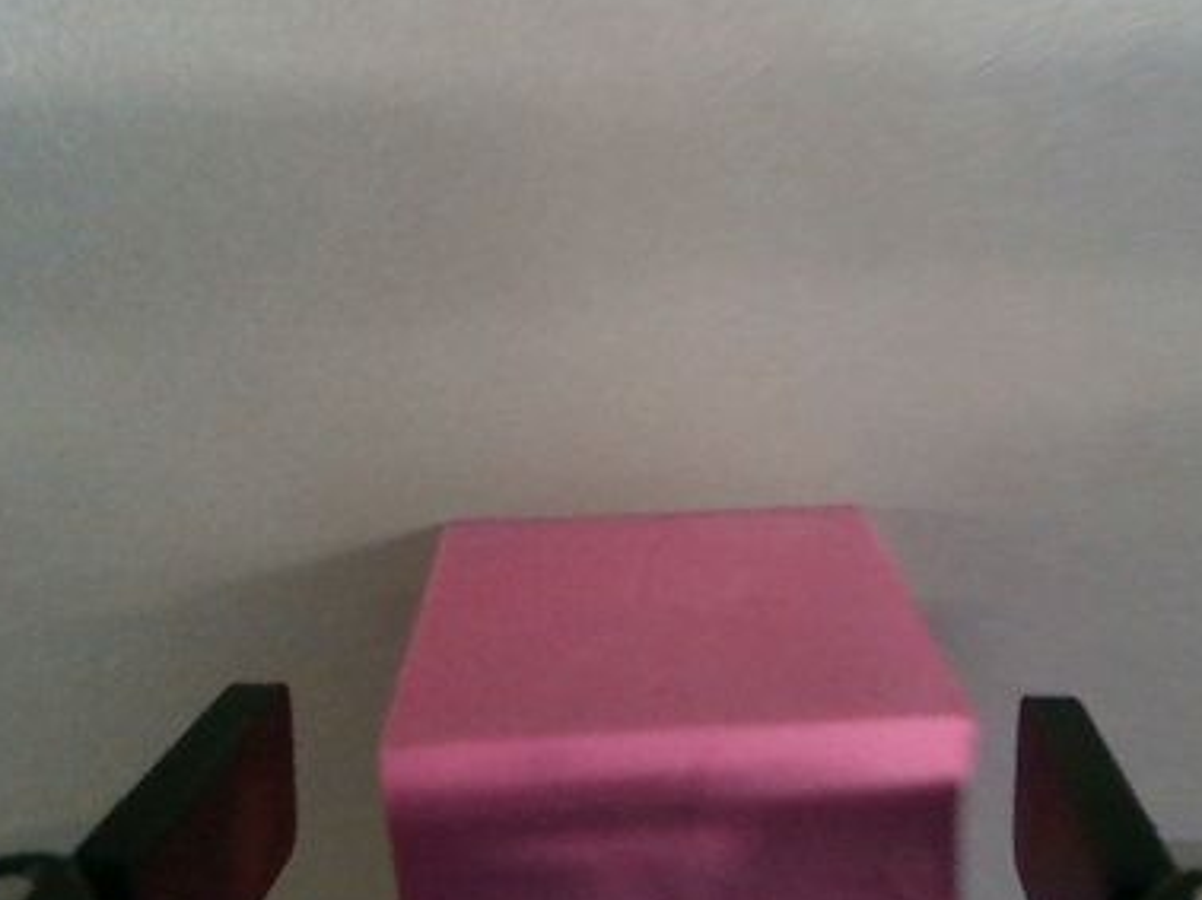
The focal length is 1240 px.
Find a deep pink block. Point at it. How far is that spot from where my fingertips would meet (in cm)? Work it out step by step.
Where the fingertips would meet: pixel (657, 759), depth ≈ 16.4 cm
Deep pink block: pixel (678, 748), depth ≈ 11.8 cm
Forward = object depth − fingertip depth = 11.8 − 16.4 = -4.6 cm
Right of the fingertips ≈ 0.5 cm
Down from the fingertips ≈ -1.9 cm
Total distance = √(forward² + right² + down²) = √((-4.6)² + 0.5² + (-1.9)²) = 5.0 cm
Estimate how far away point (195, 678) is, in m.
0.174
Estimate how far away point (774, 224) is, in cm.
16.8
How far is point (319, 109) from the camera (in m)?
0.160
